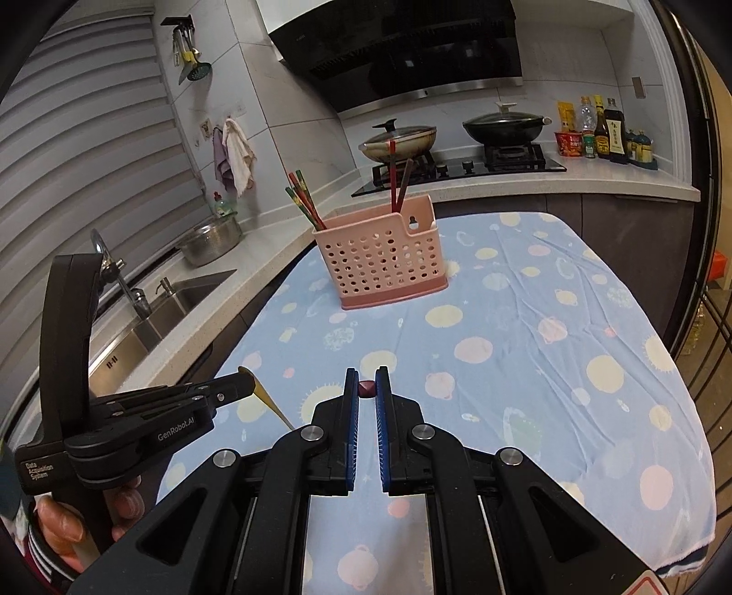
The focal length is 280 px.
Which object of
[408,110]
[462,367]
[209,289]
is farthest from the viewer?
[408,110]

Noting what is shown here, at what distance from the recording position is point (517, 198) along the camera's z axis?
688 mm

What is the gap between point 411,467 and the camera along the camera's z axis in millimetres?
66

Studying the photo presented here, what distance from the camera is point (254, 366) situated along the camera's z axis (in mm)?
423

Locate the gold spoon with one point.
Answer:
(270, 403)

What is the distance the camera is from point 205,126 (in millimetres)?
839

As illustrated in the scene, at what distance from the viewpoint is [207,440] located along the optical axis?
31.7 centimetres

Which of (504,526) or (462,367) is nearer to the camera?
(504,526)

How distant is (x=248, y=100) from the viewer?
29.02 inches

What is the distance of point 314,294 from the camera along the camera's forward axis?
0.56m

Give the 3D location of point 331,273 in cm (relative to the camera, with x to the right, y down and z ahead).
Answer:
(-5.7, -5.5, 45.2)

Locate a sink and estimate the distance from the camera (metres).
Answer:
[174, 298], 0.796 metres

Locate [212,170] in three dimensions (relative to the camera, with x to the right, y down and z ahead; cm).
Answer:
(-65.9, -57.8, 96.9)

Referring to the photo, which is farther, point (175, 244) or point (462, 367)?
point (175, 244)

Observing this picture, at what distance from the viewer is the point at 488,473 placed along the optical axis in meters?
0.06

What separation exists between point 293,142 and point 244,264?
558 millimetres

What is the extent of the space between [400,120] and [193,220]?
41.31 inches

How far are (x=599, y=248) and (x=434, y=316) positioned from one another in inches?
27.99

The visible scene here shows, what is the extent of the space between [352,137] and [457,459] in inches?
59.46
